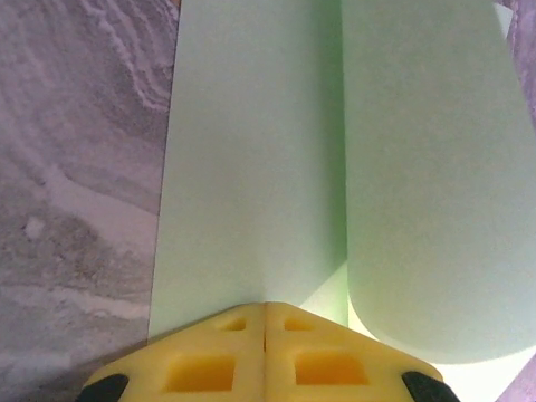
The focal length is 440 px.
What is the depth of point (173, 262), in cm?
7.6
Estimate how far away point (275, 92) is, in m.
0.080
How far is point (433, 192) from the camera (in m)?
0.070
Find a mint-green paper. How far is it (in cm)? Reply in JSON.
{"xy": [255, 200], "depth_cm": 8.4}
